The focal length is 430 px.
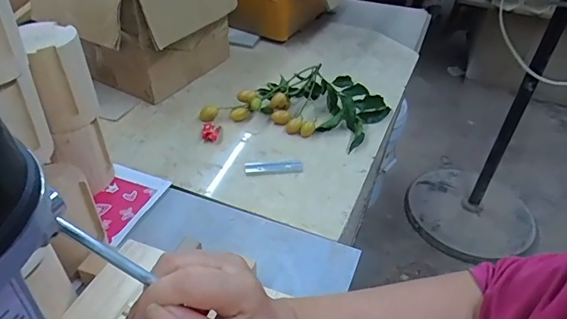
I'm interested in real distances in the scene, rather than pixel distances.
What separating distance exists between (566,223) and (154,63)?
4.708 feet

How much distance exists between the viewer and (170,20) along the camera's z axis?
0.661 meters

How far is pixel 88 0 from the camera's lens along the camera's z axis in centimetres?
59.9

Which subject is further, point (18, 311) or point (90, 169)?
point (90, 169)

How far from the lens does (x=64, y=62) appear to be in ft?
1.504

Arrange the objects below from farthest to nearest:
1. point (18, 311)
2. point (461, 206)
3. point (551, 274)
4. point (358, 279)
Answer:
point (461, 206), point (358, 279), point (551, 274), point (18, 311)

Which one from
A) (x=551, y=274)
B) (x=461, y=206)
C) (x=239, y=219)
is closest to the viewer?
(x=551, y=274)

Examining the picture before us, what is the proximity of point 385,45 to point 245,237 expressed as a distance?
0.557 m

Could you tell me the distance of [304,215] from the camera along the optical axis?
537 millimetres

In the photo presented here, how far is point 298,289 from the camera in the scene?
45.9 cm

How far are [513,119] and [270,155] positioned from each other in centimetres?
93.7

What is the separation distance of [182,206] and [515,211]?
1374mm

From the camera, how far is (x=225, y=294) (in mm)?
240

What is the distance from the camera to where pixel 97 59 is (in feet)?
2.397

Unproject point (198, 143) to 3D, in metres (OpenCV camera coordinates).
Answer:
(-0.126, -0.024, 0.638)

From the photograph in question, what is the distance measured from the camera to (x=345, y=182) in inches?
23.25

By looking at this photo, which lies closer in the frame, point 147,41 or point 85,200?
point 85,200

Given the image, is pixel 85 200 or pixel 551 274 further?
pixel 85 200

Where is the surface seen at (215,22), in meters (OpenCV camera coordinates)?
(-0.122, -0.245, 0.770)

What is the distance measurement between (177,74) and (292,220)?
0.352 meters

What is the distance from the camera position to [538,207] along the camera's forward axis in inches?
62.23

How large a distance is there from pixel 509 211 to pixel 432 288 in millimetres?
1381

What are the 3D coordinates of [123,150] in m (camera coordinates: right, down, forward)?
(-0.234, -0.014, 0.631)
